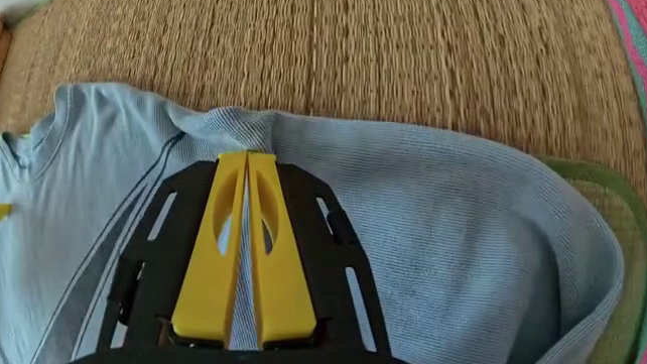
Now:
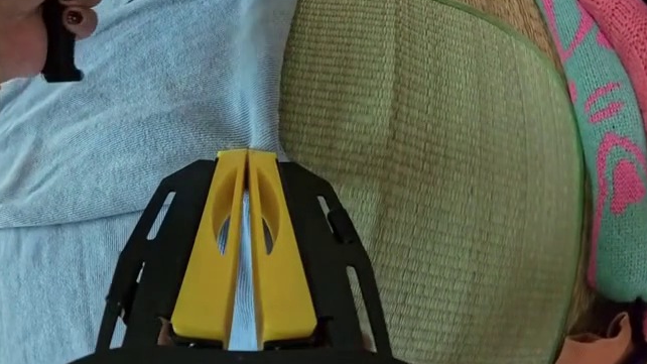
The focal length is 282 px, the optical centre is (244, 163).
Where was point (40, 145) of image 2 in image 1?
hidden
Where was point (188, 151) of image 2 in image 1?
out of view
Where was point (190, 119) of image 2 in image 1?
out of view
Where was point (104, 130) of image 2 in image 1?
out of view
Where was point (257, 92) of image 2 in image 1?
out of view
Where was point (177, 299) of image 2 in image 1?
on the gripper
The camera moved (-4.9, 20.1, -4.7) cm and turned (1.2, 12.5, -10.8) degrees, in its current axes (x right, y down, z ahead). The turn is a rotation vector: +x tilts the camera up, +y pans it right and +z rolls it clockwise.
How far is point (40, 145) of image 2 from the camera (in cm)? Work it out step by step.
Same point in image 1: hidden, so can't triangulate
Depth ≈ 23.9 cm
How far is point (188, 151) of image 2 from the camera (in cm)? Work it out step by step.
Same point in image 1: out of view, so can't triangulate
Depth ≈ 20.9 cm
